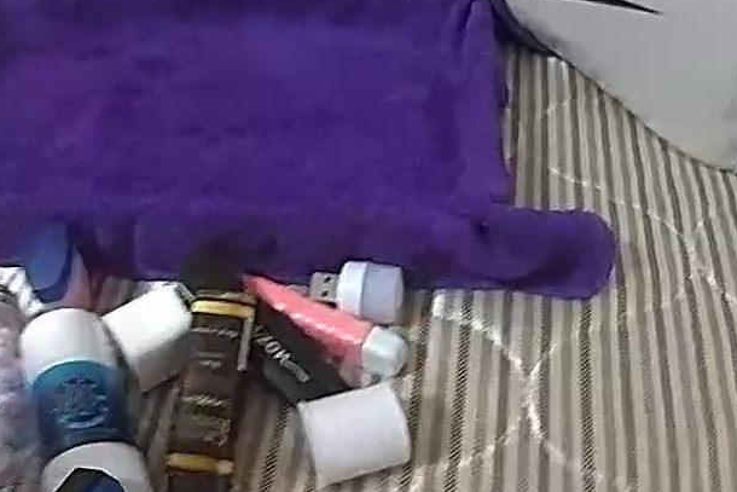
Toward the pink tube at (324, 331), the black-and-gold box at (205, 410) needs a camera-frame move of 3.6 centimetres to the right, 2.5 centimetres up and 3.5 centimetres forward.
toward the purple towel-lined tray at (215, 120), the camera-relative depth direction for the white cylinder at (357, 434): farther
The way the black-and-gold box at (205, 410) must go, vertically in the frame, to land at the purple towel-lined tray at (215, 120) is up.
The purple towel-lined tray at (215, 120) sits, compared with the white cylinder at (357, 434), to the left in the photo.
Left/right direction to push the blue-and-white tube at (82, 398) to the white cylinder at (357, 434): right.
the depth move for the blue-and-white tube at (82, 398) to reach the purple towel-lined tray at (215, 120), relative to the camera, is farther
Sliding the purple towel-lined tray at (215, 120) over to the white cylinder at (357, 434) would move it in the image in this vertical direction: down.
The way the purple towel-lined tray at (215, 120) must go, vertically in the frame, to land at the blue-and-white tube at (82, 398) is down.
